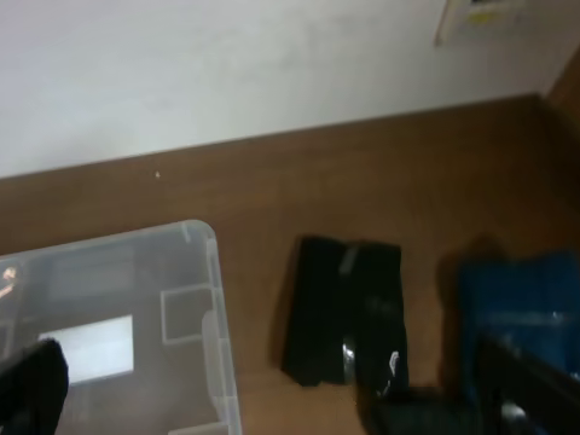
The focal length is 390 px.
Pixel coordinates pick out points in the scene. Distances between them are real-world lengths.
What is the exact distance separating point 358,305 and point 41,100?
53.5 cm

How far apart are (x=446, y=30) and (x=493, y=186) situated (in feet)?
0.803

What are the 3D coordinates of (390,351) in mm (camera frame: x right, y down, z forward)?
(108, 144, 436)

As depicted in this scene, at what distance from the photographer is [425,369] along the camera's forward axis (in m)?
0.475

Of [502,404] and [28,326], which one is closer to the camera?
[502,404]

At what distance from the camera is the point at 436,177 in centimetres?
64.5

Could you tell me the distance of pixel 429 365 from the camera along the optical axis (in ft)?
1.566

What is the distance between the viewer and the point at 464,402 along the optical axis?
1.429ft

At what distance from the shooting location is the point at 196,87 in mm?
592

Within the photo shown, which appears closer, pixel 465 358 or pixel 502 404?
pixel 502 404

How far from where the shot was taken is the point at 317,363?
443 mm

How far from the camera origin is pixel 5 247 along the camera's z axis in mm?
568

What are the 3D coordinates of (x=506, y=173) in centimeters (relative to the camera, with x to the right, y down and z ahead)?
(33.9, -7.0, 64.9)

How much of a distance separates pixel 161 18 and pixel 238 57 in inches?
4.68

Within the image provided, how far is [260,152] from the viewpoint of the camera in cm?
67.9

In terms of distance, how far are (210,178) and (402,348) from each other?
15.27 inches

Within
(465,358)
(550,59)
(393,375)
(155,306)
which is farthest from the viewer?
(550,59)

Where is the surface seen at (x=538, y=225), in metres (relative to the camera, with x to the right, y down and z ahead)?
(0.352, 0.011, 0.593)

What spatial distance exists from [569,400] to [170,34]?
0.565 metres

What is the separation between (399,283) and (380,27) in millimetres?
361

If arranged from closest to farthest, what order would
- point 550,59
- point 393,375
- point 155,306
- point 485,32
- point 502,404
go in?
point 502,404
point 393,375
point 155,306
point 485,32
point 550,59

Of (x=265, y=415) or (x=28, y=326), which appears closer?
(x=265, y=415)

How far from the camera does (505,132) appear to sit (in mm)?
704
